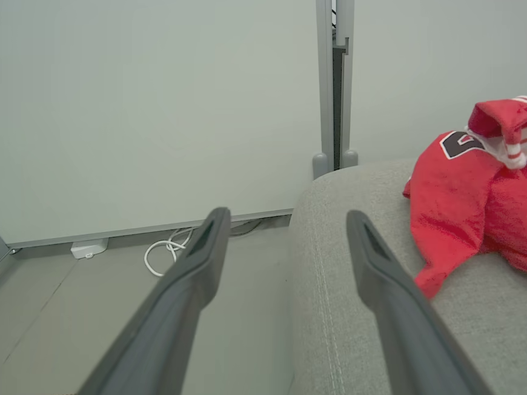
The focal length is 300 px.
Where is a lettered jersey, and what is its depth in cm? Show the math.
Location: (517, 216)
Edge pixels: (524, 97), (526, 271)
Size in pixels = sqrt((526 - 524)^2 + (271 - 97)^2) = 174 px
True size: about 14.6 cm
Distance = focal length * true size / size in pixels = 300 * 14.6 / 174 = 25.2 cm
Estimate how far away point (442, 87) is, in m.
0.674
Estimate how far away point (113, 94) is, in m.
0.637
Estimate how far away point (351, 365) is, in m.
0.223
